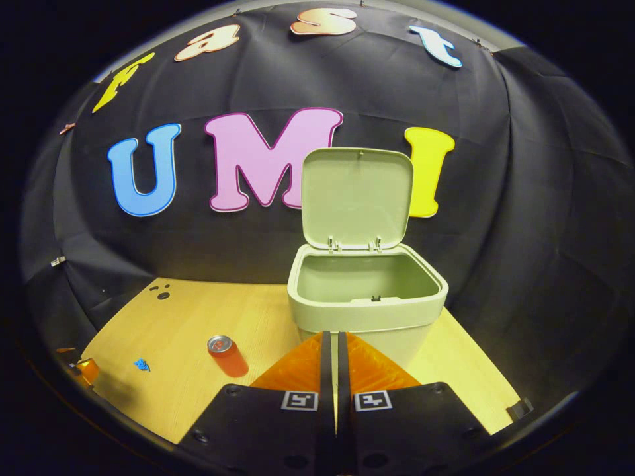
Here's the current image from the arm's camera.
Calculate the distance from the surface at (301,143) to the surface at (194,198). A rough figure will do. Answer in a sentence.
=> The segment joining the surface at (301,143) and the surface at (194,198) has a length of 13 inches.
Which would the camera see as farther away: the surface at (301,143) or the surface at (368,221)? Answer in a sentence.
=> In terms of distance to the camera, between the surface at (301,143) and the surface at (368,221) the larger belongs to the surface at (301,143).
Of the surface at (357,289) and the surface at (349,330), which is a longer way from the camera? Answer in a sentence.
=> Measured from the camera, the farther of the surface at (357,289) and the surface at (349,330) is the surface at (357,289).
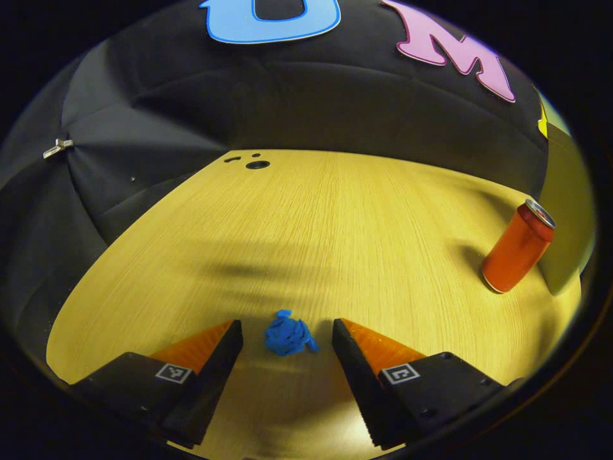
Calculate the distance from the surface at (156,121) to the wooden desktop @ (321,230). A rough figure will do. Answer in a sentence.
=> The segment joining the surface at (156,121) and the wooden desktop @ (321,230) has a length of 22 inches.
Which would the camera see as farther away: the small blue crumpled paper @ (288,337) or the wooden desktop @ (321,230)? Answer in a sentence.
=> In terms of distance to the camera, between the small blue crumpled paper @ (288,337) and the wooden desktop @ (321,230) the larger belongs to the wooden desktop.
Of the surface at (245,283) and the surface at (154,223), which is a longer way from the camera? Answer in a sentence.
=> Measured from the camera, the farther of the surface at (245,283) and the surface at (154,223) is the surface at (154,223).
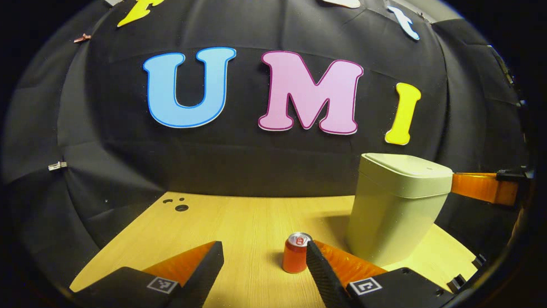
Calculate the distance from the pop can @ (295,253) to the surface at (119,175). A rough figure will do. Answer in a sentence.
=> The segment joining the pop can @ (295,253) and the surface at (119,175) has a length of 30 inches.
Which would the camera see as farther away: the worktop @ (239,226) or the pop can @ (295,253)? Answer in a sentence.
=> In terms of distance to the camera, between the worktop @ (239,226) and the pop can @ (295,253) the larger belongs to the worktop.
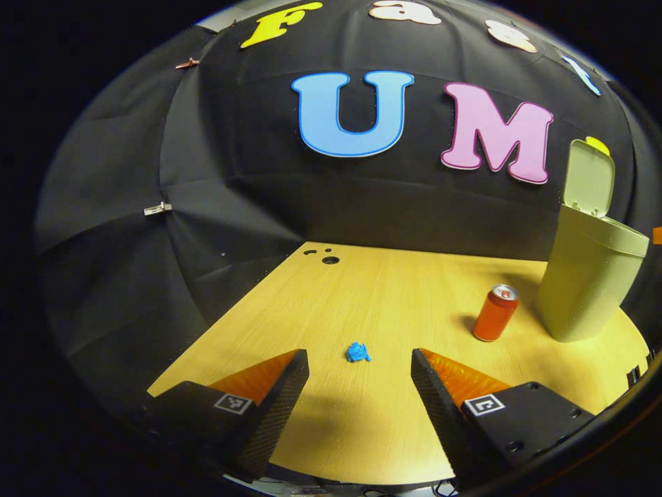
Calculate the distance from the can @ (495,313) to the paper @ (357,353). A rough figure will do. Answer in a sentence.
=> The segment joining the can @ (495,313) and the paper @ (357,353) has a length of 10 inches.
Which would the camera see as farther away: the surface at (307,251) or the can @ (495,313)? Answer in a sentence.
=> In terms of distance to the camera, between the surface at (307,251) and the can @ (495,313) the larger belongs to the surface at (307,251).
